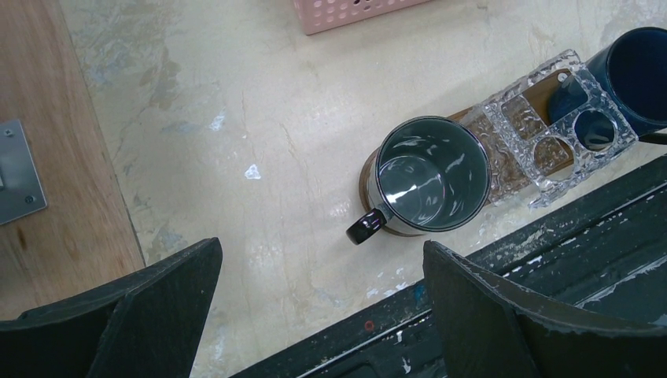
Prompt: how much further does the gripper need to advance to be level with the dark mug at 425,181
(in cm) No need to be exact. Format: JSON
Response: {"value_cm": 15}

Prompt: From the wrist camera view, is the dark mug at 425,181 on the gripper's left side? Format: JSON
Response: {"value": false}

